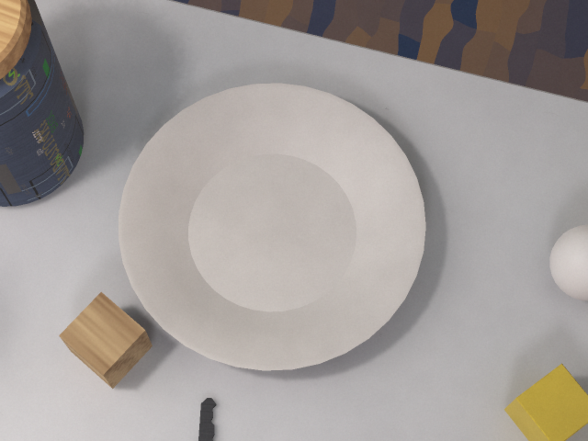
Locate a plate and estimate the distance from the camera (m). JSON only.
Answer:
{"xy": [272, 226], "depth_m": 0.583}

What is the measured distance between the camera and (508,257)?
1.910ft

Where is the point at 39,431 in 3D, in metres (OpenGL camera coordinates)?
(-0.129, -0.107, -0.546)

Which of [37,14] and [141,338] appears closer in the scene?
[37,14]

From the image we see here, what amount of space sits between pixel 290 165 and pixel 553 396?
0.613 ft

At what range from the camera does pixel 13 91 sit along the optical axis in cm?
48.5

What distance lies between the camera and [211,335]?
1.799 ft

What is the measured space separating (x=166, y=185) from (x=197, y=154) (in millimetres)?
24

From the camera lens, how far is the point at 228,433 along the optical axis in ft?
1.79

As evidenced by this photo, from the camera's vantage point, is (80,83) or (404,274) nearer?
(404,274)

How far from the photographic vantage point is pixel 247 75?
24.40 inches

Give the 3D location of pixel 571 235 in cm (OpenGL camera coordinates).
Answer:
(14.2, -0.8, -55.2)

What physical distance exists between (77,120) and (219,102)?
7.7 cm

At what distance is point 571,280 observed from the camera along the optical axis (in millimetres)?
548

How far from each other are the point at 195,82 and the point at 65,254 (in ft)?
0.41

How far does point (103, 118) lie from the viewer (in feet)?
2.00

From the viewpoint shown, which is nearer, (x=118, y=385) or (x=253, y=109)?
(x=118, y=385)

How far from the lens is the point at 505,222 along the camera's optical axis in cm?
58.9
